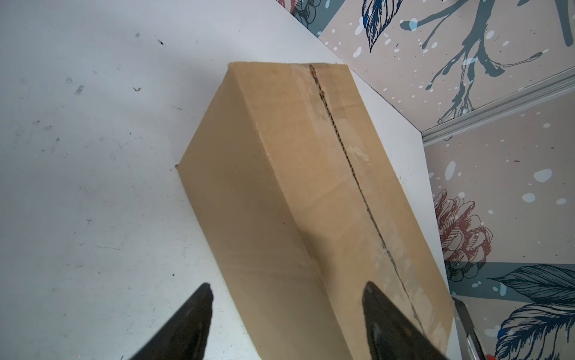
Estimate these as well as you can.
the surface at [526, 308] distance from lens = 48.1 cm
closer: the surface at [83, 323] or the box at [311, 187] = the box at [311, 187]
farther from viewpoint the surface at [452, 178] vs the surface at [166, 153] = the surface at [452, 178]
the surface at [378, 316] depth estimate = 7.8 cm
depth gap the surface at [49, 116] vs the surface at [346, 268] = 5.8 cm
